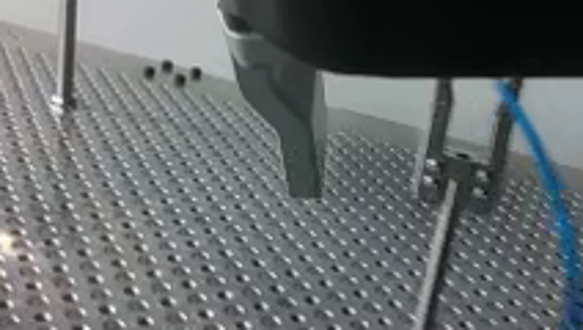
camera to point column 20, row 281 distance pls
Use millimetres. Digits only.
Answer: 424
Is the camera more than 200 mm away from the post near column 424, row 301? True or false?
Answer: true
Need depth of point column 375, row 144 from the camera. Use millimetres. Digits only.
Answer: 673
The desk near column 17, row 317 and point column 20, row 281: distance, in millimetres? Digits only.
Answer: 31
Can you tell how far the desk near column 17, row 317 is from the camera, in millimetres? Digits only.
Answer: 397
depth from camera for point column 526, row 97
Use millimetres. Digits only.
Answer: 1135
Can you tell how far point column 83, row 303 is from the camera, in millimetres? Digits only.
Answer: 413
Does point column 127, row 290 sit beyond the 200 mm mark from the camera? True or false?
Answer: true
